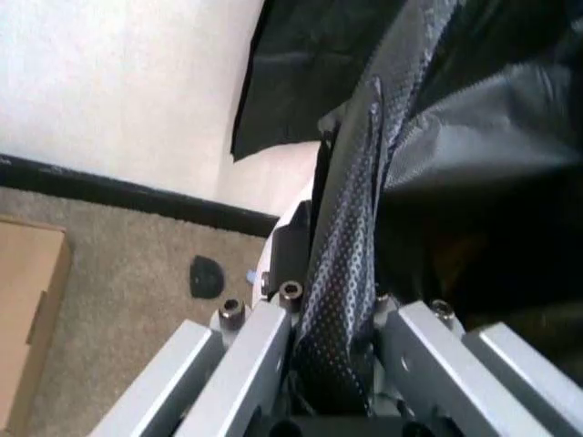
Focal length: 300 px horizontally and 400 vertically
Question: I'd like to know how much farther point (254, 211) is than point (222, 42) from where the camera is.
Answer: 224 mm, approximately.

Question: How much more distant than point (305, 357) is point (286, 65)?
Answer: It's 228 mm deeper.

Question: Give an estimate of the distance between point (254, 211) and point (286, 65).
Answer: ~284 mm

